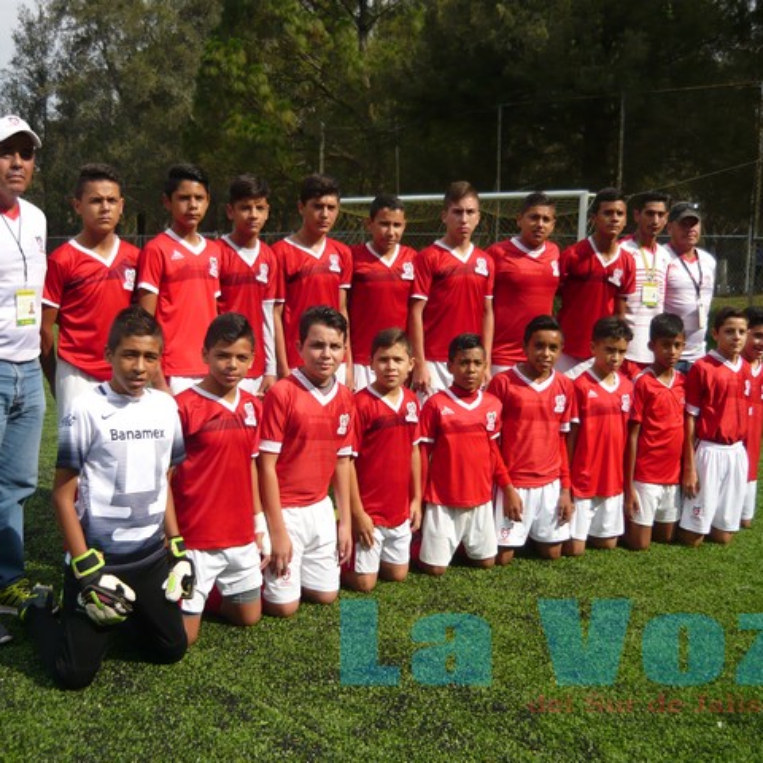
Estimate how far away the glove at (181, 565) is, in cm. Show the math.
Opposite edges: (182, 538), (175, 603)
True size ≈ 20.7 cm
Size in the image = √((182 − 175)² + (603 − 538)²) = 65 px
Focal length ≈ 970 px
Depth = focal length × true size / size in the image = 970 × 20.7 / 65 = 308.9 cm
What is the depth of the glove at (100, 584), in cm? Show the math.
Opposite edges: (72, 557), (124, 620)
True size ≈ 24.1 cm
Size in the image = √((124 − 72)² + (620 − 557)²) = 82 px
Depth = focal length × true size / size in the image = 970 × 24.1 / 82 = 285.1 cm
